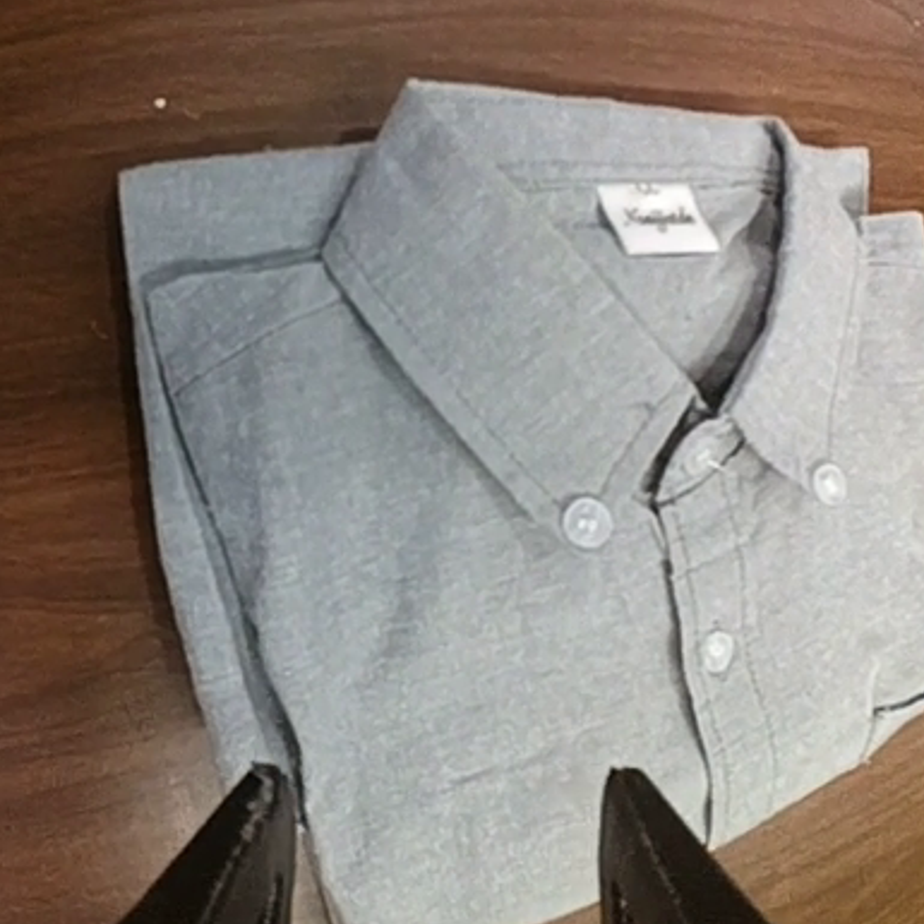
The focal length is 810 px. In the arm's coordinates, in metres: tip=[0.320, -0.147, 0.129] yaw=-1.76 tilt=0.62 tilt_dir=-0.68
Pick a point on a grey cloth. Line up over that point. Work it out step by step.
Grey cloth: at (531, 507)
Spot straight below the gripper: (322, 660)
Offset right in the image ≈ 0.046 m
Offset up in the image ≈ 0.035 m
Image right, in the arm's axes = (cos(yaw), sin(yaw)) = (cos(-1.76), sin(-1.76)) = (-0.188, -0.982)
Image up, in the arm's axes = (-sin(yaw), cos(yaw)) = (0.982, -0.188)
Move = offset right × image right + offset up × image up = 0.046 × (-0.188, -0.982) + 0.035 × (0.982, -0.188) = (0.026, -0.052) m
Goal = tip + move = (0.320, -0.147) + (0.026, -0.052) = (0.346, -0.199) m
Length of the move = √(0.026² + (-0.052)²) = 0.058 m
Lined up before moving (within 0.02 m)? 0.058 ≥ 0.02, so no
